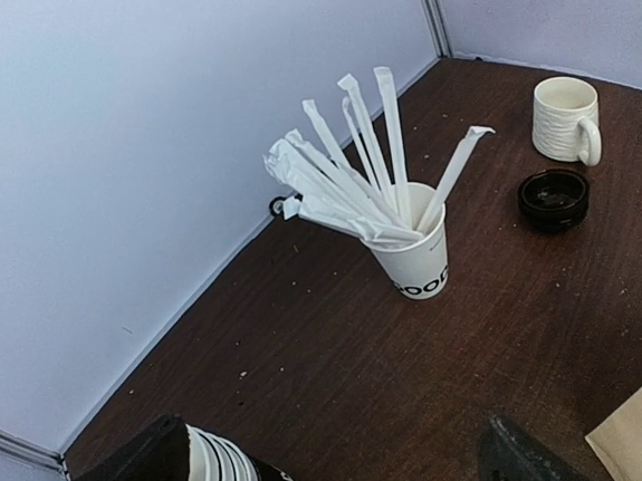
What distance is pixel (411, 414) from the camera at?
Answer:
Depth: 0.331 m.
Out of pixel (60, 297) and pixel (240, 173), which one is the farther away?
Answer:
Pixel (240, 173).
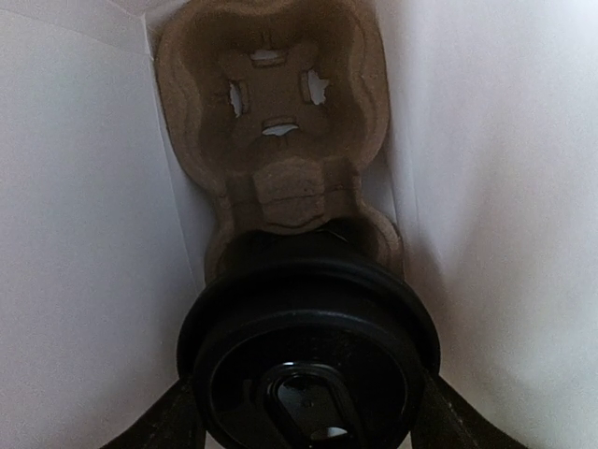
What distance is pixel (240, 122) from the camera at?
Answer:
Depth: 0.172 m.
